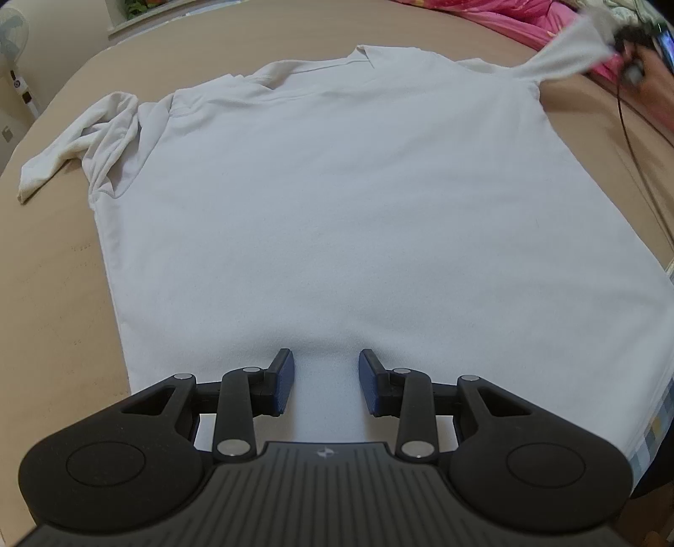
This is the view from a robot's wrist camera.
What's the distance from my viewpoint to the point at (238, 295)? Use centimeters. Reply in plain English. The point at (238, 295) appears at a camera distance of 18.1 cm.
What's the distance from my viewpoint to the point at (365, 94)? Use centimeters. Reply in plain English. The point at (365, 94) appears at a camera distance of 29.2 cm.
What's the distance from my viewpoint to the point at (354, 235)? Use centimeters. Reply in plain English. The point at (354, 235) appears at a camera distance of 20.1 cm.
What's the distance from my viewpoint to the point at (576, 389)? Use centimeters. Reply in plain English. The point at (576, 389) appears at a camera distance of 14.4 cm.
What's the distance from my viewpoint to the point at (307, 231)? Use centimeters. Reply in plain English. The point at (307, 231) appears at a camera distance of 20.3 cm.
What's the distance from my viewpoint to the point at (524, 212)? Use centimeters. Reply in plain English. The point at (524, 212) appears at a camera distance of 21.4 cm.
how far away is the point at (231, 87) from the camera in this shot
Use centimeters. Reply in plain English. The z-distance from the camera to the point at (231, 87) is 30.8 cm.
